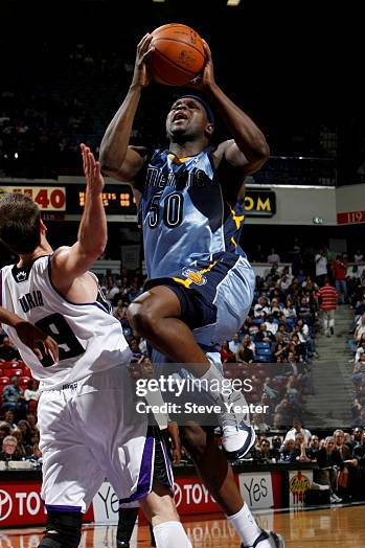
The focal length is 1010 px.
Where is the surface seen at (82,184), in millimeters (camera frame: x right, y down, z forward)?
(-2703, -2407, 27260)

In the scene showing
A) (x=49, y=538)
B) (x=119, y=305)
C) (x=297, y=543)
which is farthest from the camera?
(x=119, y=305)

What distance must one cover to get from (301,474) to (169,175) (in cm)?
1220

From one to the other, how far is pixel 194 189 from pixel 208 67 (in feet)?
2.35

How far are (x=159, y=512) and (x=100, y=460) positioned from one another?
0.42 meters

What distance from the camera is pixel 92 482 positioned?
5.33 metres

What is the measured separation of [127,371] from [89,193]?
1.11 metres

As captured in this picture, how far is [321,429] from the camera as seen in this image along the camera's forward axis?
19583 millimetres

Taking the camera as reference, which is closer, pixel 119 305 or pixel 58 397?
pixel 58 397

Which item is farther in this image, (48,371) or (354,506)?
(354,506)

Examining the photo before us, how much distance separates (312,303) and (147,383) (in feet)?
70.0

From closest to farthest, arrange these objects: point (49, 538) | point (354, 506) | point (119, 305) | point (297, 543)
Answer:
point (49, 538), point (297, 543), point (354, 506), point (119, 305)

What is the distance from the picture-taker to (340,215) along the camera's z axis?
3112cm

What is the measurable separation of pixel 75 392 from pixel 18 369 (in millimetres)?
15292

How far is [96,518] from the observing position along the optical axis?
1486 cm

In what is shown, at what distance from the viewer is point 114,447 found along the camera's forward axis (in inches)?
204

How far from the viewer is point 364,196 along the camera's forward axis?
30558 mm

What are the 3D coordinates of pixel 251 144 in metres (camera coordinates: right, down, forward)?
(0.39, -0.73, 5.72)

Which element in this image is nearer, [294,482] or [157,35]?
[157,35]

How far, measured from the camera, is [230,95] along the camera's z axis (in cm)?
3131

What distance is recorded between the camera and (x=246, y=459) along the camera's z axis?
54.7 feet

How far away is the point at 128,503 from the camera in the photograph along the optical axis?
206 inches

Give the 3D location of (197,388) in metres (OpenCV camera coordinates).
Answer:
(0.08, 0.63, 5.59)
